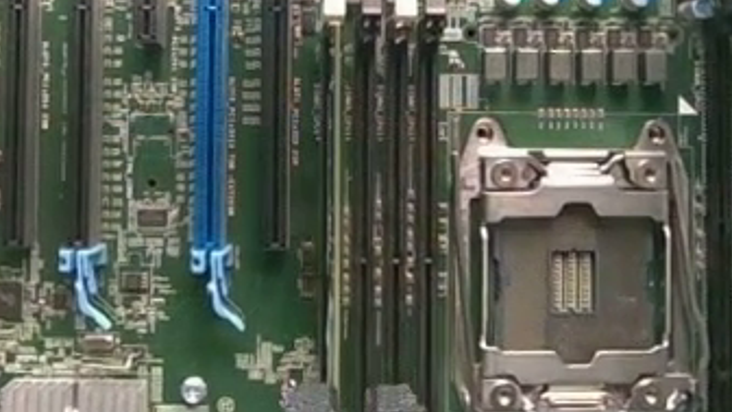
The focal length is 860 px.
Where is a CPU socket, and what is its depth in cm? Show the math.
Position in the image: (574, 275)
Endpoints: (454, 280), (674, 280)
Span in pixels = 674 - 454 = 220 px
Actual span ≈ 7.2 cm
Depth = focal length * actual span / span in pixels = 860 * 7.2 / 220 = 28.1 cm
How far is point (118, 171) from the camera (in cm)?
27.9
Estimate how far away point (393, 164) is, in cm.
27.7
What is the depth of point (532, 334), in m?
0.27
